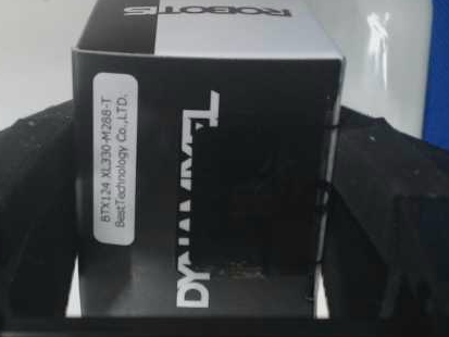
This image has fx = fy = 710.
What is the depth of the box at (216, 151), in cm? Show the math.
Actual span: about 4.5 cm
Edges: (77, 151), (333, 151)
Span in pixels = 333 - 77 = 256 px
Depth = focal length * actual span / span in pixels = 710 * 4.5 / 256 = 12.5 cm
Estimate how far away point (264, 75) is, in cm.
11.8
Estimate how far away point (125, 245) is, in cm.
13.1
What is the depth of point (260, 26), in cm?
13.7
